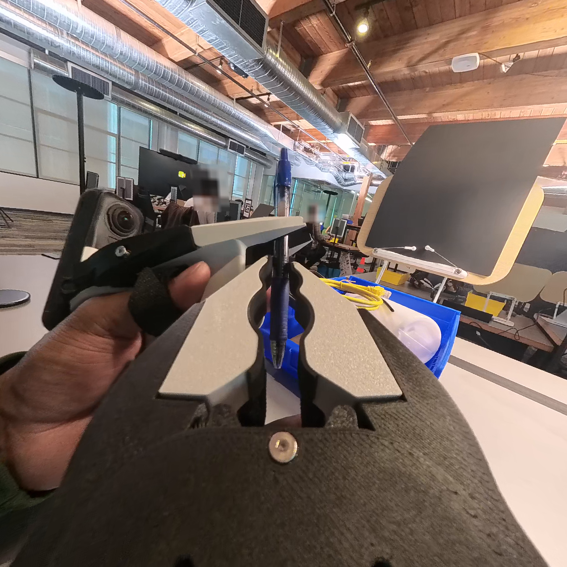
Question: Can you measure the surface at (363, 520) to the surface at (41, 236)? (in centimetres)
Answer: 496.5

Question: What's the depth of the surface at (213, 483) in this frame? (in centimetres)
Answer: 4.5

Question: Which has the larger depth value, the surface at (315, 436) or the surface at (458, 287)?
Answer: surface at (458, 287)

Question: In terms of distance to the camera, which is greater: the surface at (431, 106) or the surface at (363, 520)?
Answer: surface at (431, 106)

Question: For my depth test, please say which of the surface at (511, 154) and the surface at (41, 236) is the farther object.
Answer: surface at (41, 236)

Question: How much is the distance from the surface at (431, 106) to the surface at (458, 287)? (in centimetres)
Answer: 359.4

